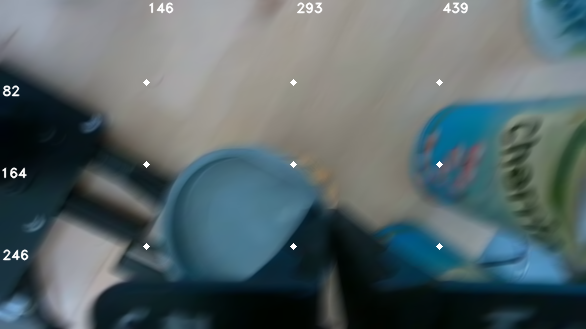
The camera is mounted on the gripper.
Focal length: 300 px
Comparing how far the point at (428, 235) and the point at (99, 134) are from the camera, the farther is the point at (99, 134).
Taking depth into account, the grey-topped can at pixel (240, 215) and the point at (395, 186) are 0.10 metres apart.
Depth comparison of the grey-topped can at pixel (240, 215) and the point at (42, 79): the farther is the point at (42, 79).
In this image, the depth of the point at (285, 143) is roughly 0.17 metres.
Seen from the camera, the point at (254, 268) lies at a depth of 0.12 metres.
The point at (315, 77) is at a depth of 0.16 metres.
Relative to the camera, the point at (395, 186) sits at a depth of 0.18 metres.
